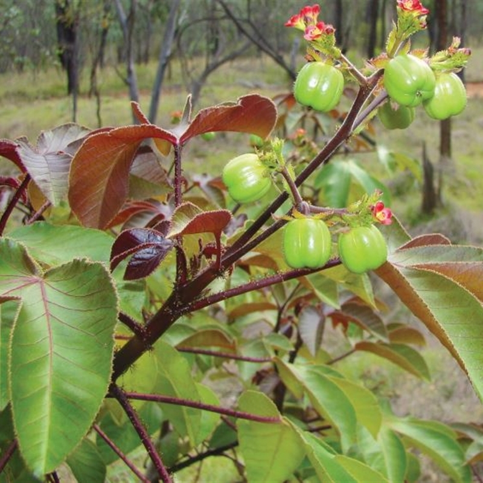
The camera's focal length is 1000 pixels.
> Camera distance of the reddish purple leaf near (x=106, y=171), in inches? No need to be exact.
11 inches
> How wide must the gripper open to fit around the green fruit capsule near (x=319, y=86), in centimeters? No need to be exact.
1 centimeter
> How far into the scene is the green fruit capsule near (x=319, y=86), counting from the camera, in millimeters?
235 millimeters
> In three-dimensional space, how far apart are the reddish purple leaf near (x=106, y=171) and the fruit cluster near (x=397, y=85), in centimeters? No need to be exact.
9 centimeters
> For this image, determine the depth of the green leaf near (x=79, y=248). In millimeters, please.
258 millimeters
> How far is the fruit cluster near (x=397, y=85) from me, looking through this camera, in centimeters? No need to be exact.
22 centimeters
